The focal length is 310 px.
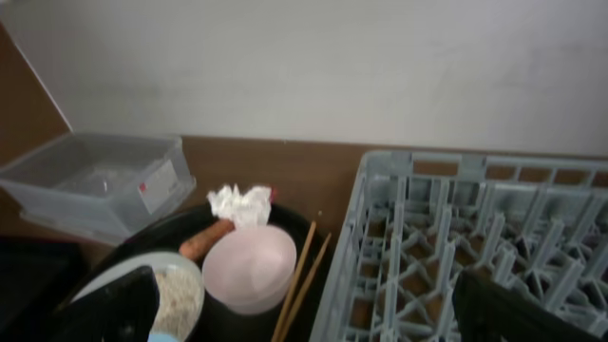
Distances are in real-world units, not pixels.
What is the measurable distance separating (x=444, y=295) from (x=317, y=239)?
0.173 meters

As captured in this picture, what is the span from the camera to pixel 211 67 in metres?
0.693

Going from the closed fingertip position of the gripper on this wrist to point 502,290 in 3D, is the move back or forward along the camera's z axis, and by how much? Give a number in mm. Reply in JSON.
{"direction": "back", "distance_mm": 19}

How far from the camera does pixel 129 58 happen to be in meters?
0.747

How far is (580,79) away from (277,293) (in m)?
0.579

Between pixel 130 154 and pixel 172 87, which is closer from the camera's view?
pixel 130 154

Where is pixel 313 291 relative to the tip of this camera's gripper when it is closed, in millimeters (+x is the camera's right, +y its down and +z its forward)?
(15, 117, 290)

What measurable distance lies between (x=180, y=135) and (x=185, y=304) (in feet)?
1.813

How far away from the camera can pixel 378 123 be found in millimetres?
645

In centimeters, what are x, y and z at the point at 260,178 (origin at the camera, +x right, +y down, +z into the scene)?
(-8.2, 1.7, 62.6)

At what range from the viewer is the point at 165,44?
694mm

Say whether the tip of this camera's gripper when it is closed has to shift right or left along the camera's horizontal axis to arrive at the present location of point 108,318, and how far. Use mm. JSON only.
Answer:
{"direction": "left", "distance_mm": 45}

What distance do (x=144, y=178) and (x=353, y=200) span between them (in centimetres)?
34.2

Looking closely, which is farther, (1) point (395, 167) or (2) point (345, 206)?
(2) point (345, 206)

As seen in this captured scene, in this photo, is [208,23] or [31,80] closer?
[208,23]

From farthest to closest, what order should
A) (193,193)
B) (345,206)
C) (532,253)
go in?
(193,193), (345,206), (532,253)

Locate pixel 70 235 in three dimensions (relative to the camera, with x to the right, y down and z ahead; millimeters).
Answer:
(-415, 117, 550)

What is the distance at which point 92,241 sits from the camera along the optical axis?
527 millimetres

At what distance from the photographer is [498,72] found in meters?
0.525

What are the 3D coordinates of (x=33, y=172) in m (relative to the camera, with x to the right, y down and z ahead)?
(-0.542, 0.005, 0.618)

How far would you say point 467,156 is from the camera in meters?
0.428

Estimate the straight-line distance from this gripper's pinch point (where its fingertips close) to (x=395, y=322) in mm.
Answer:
285

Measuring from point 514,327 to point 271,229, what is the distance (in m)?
0.375

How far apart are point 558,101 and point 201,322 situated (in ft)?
2.151

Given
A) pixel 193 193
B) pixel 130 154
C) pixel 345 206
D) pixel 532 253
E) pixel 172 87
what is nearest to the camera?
pixel 532 253

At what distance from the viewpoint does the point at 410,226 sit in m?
0.434

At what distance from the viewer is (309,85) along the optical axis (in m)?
0.645
